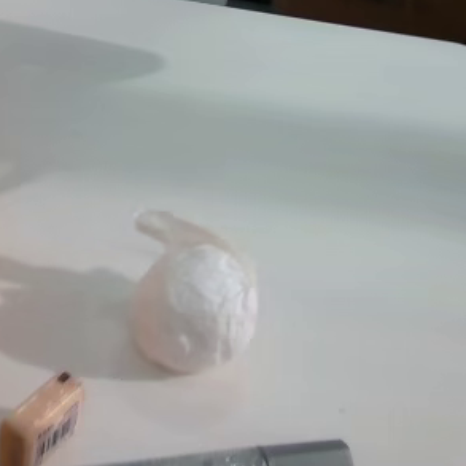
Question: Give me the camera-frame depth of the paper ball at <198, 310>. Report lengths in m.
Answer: 0.363 m

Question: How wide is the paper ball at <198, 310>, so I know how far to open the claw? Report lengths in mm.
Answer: 49 mm

